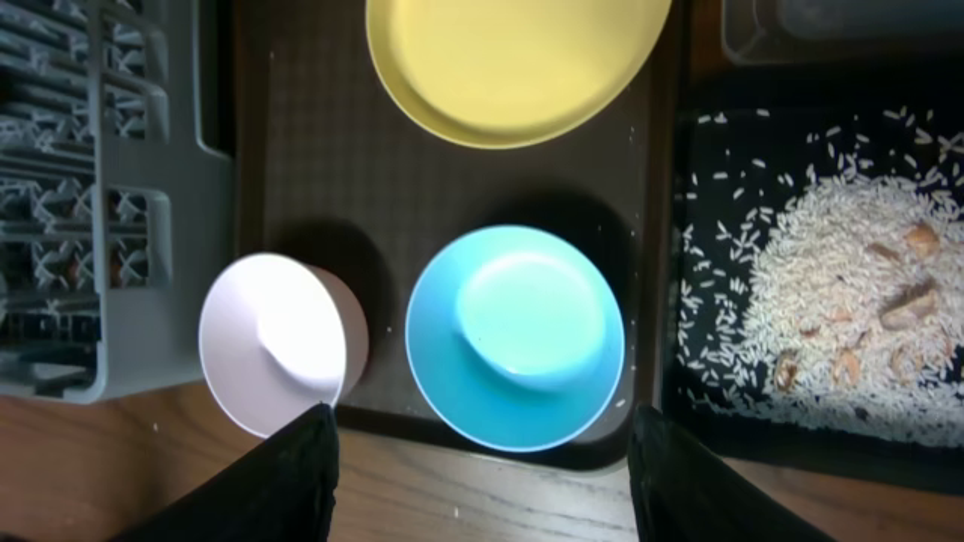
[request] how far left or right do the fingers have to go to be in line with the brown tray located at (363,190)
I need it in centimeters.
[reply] left by 8.1 cm
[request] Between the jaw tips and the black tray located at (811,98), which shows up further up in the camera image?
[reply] the black tray located at (811,98)
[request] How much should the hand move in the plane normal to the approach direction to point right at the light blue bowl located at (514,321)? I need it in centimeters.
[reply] right by 2.1 cm / down by 8.3 cm
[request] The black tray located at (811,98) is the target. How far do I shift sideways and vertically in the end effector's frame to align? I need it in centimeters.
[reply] right by 17.1 cm / up by 4.7 cm
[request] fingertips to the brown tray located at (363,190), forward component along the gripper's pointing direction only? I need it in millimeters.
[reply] 258 mm
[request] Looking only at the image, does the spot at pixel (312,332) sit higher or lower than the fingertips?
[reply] higher
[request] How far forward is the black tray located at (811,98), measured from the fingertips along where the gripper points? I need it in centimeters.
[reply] 19.3 cm
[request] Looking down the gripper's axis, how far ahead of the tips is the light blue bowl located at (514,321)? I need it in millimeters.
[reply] 189 mm
